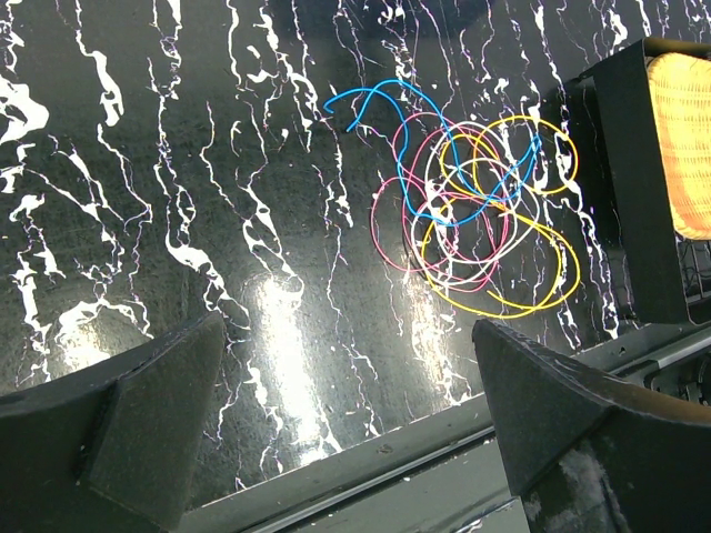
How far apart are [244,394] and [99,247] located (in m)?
0.144

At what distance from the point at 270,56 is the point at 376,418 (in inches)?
12.06

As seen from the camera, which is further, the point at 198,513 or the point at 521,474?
the point at 198,513

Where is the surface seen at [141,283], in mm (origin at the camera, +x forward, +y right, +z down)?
(298, -149, 9)

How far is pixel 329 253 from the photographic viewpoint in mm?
352

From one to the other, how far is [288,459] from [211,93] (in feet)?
0.929

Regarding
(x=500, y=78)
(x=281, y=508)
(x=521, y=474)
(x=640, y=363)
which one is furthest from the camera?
(x=640, y=363)

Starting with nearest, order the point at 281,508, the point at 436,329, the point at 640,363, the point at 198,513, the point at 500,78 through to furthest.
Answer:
1. the point at 198,513
2. the point at 281,508
3. the point at 436,329
4. the point at 500,78
5. the point at 640,363

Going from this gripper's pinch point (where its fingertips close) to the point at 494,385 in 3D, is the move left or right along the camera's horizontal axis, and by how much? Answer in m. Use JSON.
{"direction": "right", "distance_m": 0.043}

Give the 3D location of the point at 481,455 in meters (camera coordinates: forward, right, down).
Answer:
(0.392, 0.113, 0.169)

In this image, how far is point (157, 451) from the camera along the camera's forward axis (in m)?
0.098

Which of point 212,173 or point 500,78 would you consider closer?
point 212,173

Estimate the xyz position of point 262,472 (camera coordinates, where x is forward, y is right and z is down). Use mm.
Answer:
(320, -70, 150)

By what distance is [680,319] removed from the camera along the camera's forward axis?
0.415m

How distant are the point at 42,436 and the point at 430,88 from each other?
1.334 feet

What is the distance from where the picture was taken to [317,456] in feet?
1.104

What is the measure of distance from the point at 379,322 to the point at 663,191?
0.301m

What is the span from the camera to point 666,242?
414mm

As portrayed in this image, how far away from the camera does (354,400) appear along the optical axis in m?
0.352

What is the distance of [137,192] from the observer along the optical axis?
0.301 meters

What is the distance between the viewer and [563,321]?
44.4 centimetres

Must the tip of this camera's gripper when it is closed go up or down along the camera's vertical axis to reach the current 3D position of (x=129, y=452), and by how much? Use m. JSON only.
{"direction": "down", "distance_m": 0.017}

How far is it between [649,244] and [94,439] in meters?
0.493

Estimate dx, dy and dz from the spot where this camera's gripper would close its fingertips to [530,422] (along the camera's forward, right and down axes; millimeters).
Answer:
(-47, 43, 17)

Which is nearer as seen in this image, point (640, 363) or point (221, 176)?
point (221, 176)

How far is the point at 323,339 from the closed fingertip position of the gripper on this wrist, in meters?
0.201

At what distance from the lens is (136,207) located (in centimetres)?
30.0
